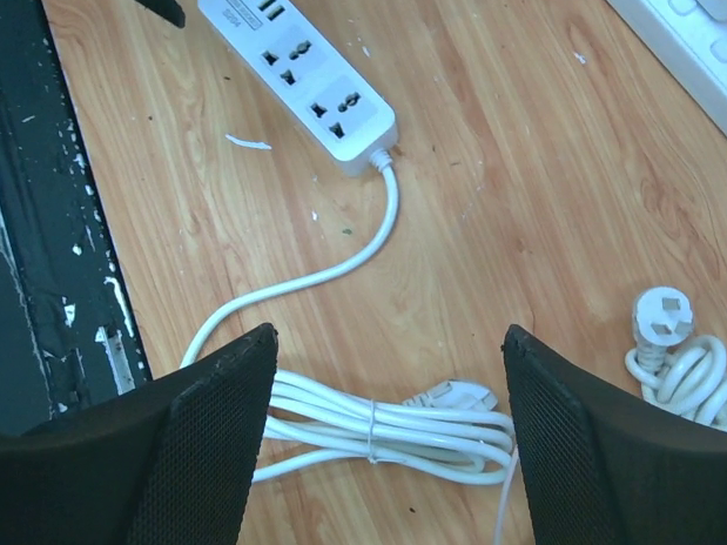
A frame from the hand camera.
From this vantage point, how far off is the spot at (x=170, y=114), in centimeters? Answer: 37.2 cm
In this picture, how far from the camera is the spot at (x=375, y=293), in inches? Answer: 13.4 in
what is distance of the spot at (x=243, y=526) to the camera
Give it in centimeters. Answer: 33.0 cm
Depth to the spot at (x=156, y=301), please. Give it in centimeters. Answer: 35.5 cm
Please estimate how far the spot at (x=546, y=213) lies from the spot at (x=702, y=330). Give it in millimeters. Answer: 129 mm
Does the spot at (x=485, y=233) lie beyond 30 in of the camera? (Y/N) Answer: N
